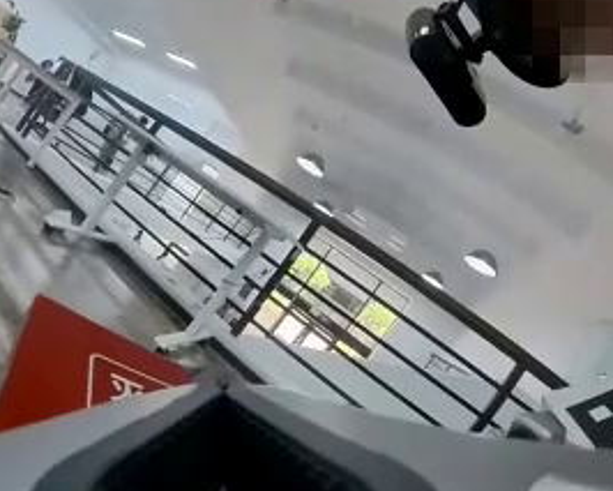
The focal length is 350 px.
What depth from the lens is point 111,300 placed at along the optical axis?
1.505m

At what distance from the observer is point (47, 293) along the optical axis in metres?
1.109

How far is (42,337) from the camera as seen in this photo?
0.156 metres

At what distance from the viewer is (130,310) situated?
5.175 ft

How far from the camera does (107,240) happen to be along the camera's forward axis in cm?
207.1
